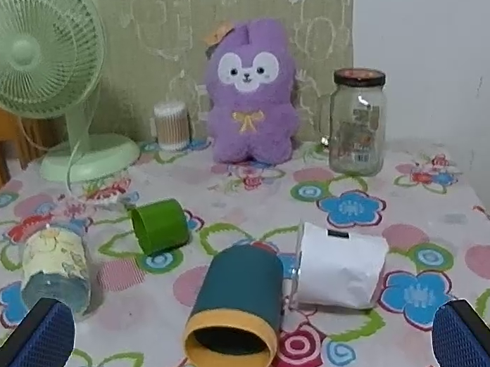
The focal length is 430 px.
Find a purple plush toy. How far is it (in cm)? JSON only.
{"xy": [249, 77], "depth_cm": 62.2}
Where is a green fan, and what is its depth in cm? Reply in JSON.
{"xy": [34, 36], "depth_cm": 49.6}
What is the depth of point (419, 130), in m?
0.709
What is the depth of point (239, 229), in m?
0.480
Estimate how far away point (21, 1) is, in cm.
48.2
